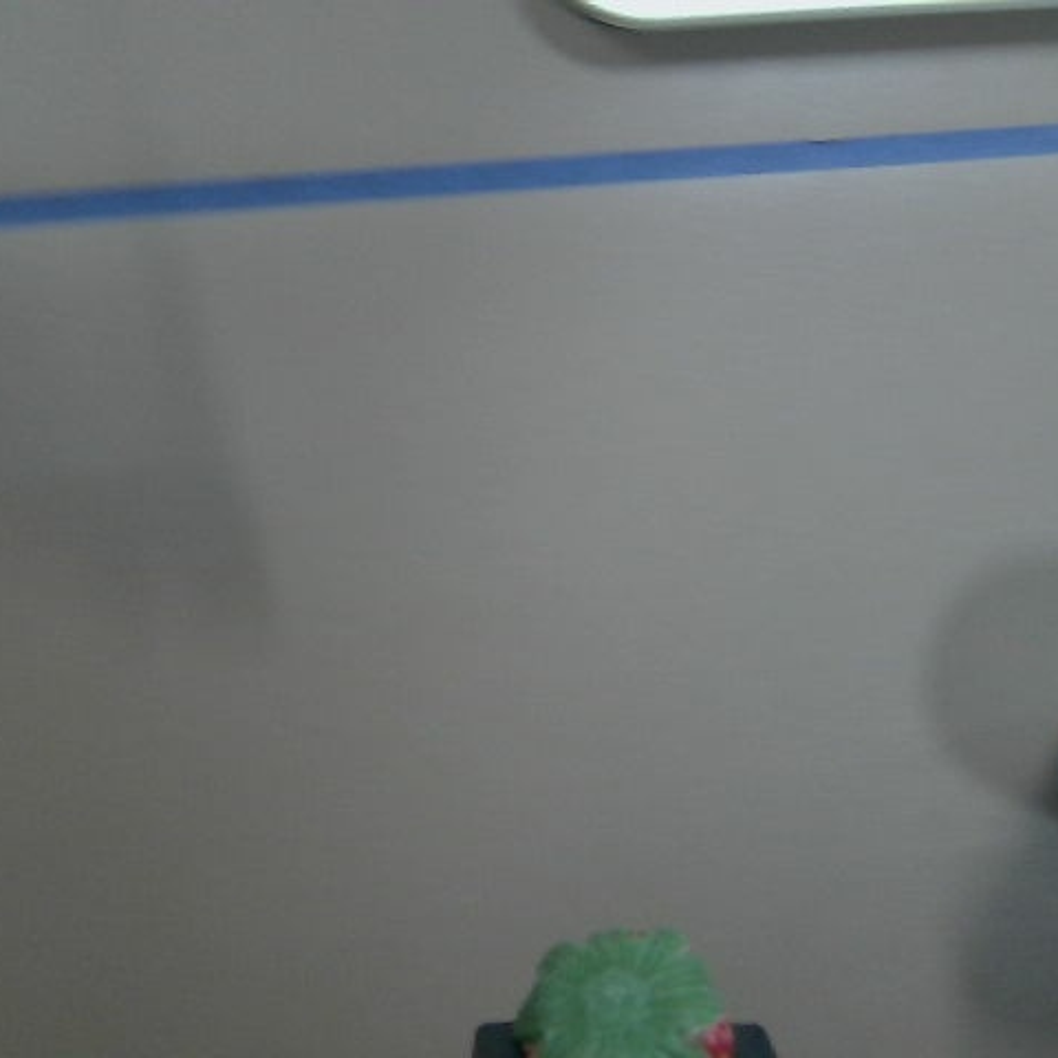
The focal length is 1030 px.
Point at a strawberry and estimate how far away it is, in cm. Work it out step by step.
Pixel: (622, 997)
Opposite edges: (532, 992), (715, 992)
Apparent span = 715 - 532 = 183 px
Physical span ≈ 2.6 cm
Distance = focal length × physical span / apparent span = 1030 × 2.6 / 183 = 14.6 cm
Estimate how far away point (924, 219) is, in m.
0.330
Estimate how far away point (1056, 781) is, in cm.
33.6
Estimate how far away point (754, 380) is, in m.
0.326
